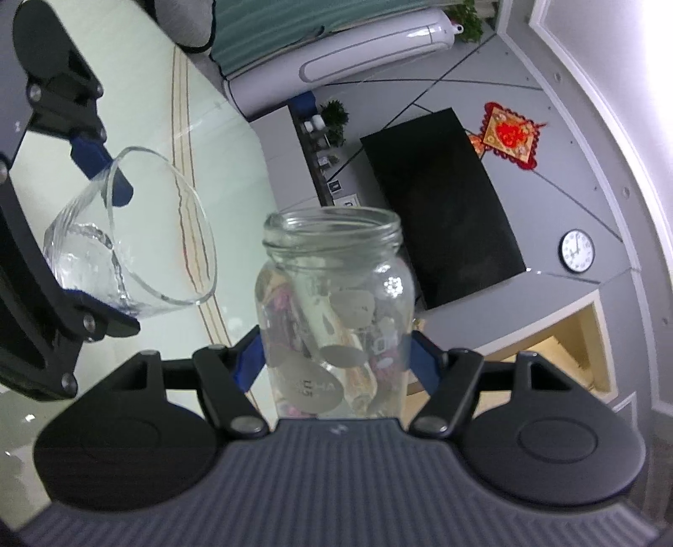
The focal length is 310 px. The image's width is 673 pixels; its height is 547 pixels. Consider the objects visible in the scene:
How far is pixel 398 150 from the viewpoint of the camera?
6.371 feet

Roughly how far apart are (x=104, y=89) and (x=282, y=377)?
0.323m

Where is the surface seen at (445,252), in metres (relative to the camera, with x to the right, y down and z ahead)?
(0.644, -0.051, 1.804)

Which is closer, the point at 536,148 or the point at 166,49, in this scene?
the point at 166,49

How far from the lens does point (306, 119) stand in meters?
2.193

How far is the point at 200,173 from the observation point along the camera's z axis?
0.383 meters

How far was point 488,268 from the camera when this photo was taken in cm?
173.3

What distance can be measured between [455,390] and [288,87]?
2.362 m

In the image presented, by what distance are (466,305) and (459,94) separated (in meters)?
1.578

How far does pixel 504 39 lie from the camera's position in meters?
2.008

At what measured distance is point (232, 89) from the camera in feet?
6.556

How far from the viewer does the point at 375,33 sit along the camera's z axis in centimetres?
182.6

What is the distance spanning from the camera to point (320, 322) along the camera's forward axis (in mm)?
96

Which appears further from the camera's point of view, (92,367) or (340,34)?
(340,34)

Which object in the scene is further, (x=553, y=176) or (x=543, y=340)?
(x=543, y=340)

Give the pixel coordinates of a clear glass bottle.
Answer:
[337,312]

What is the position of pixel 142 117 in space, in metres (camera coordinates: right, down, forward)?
(-0.218, -0.160, 0.275)

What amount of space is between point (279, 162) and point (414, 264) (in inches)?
41.02
